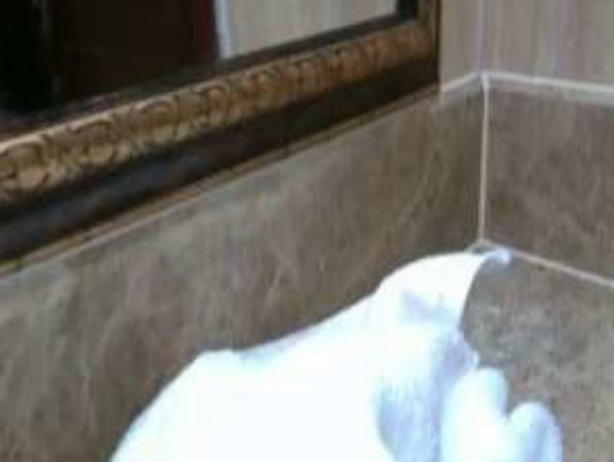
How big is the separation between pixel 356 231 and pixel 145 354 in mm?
196

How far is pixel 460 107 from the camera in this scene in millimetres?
621

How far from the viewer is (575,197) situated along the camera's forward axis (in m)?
0.592

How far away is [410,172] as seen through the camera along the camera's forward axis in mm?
578

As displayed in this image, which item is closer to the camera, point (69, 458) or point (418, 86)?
point (69, 458)

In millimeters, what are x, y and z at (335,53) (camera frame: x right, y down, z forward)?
(18, -94, 486)

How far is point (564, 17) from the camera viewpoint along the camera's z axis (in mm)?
608

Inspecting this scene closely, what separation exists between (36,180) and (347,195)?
24.9 cm

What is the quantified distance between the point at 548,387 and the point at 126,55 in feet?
2.963

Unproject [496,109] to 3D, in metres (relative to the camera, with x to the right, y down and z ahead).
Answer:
(0.173, -0.084, 0.644)

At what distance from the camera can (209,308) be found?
44.3 centimetres

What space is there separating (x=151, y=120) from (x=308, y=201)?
145 millimetres

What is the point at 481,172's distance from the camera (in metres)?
0.655

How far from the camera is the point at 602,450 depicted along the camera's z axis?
1.356 ft

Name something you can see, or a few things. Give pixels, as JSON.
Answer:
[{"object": "towel", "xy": [318, 396]}]

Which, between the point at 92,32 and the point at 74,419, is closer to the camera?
the point at 74,419

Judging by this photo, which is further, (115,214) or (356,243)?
(356,243)

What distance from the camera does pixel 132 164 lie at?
38.9 cm
